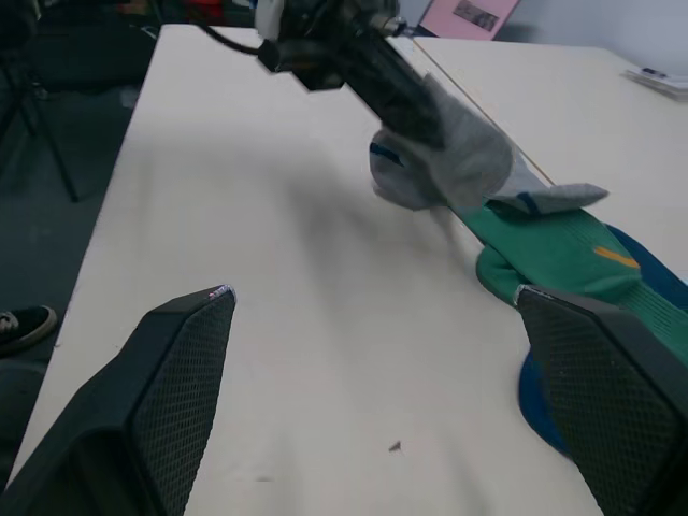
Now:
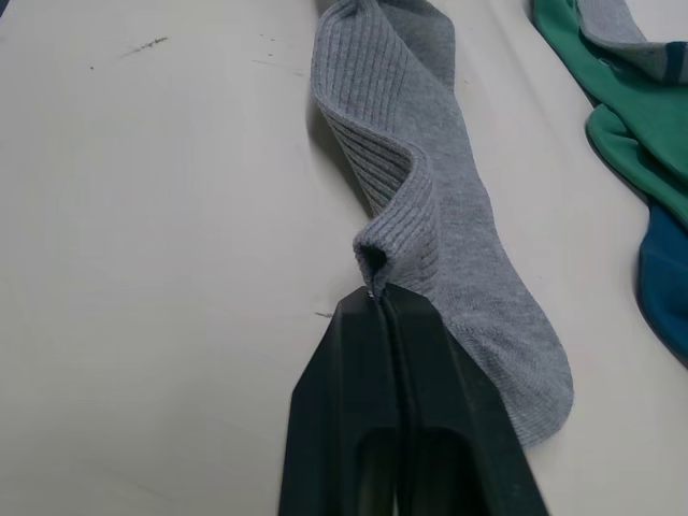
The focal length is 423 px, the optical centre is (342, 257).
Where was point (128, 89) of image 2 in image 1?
hidden
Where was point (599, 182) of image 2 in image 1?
[487, 312]
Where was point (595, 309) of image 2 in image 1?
[475, 426]
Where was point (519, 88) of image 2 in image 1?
[415, 253]
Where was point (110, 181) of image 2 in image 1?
hidden
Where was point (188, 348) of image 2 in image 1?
out of view
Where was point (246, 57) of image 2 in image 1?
hidden
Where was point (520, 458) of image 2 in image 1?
on the gripper
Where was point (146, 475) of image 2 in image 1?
out of view
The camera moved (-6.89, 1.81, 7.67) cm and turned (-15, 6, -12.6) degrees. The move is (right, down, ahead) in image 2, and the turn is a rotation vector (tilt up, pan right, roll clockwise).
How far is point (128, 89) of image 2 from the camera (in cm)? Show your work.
Same point in image 1: hidden, so can't triangulate
Depth ~ 13.5 cm
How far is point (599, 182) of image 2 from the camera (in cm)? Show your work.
Same point in image 1: (487, 312)
Lens distortion: small
Corrected for the turn = (487, 312) rotated by (15, -6, 12.6) degrees = (435, 226)
Shift in x = 435 - 599 = -164 px
Pixels from centre = 435 - 342 = 93 px
Depth = (focal length * move right - pixels from centre * move ahead) / shift = (423 * (-6.89) - 93 * 7.67) / (-164) = (-2914.47 - 713.31) / (-164) = -3627.78 / (-164) = 22.1 cm
